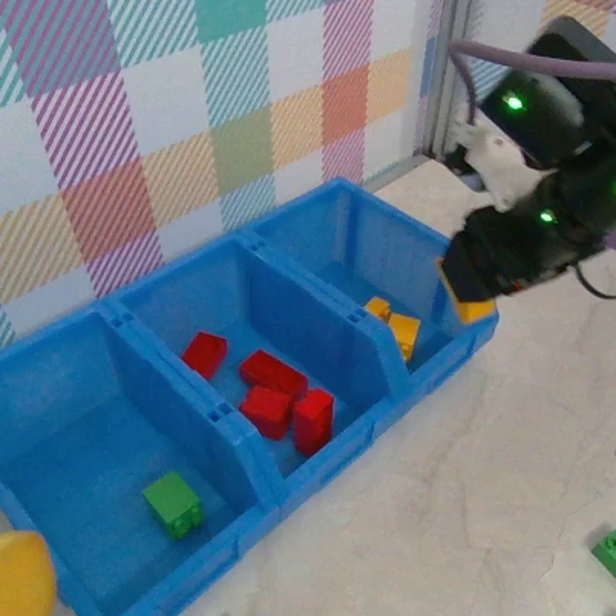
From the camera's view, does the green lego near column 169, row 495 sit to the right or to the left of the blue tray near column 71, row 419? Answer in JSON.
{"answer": "right"}
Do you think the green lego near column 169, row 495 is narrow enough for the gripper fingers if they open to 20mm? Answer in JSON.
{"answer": false}
